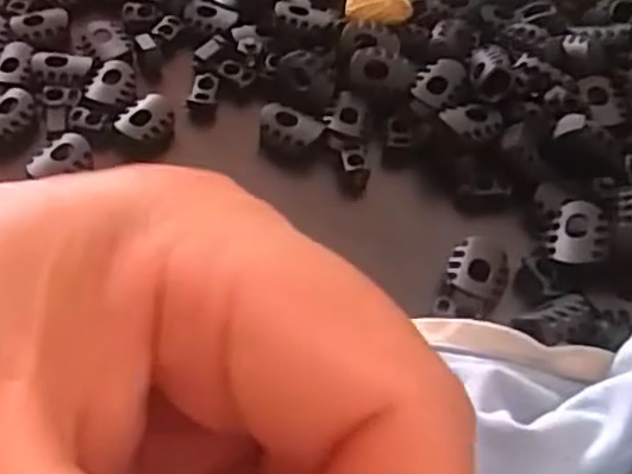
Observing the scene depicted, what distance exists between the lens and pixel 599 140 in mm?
255

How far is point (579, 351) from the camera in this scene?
225 millimetres

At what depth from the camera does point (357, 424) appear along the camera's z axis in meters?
0.092

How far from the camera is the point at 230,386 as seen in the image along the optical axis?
0.099m

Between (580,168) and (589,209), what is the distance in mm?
20

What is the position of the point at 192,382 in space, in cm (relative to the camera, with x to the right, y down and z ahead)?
(-1.6, 1.8, 10.3)

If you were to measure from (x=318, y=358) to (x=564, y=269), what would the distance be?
16.4 cm

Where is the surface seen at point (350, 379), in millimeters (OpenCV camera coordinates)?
(3, 15, 92)

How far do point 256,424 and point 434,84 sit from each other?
192 millimetres

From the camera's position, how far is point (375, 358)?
0.302 ft

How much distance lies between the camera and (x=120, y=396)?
0.334 ft

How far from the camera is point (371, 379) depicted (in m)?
0.092

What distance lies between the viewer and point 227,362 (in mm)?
98

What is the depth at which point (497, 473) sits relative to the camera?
0.630 feet

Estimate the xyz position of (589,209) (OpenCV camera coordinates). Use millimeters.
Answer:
(79, -10, 242)
